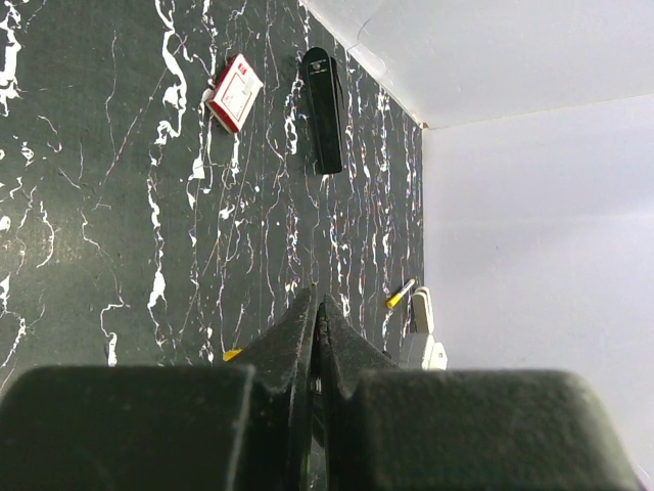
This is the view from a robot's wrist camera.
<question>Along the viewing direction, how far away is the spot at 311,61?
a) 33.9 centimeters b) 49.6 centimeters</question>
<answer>b</answer>
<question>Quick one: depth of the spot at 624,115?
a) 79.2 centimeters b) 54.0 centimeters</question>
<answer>a</answer>
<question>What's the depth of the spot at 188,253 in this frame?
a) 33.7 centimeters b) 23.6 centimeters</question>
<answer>a</answer>
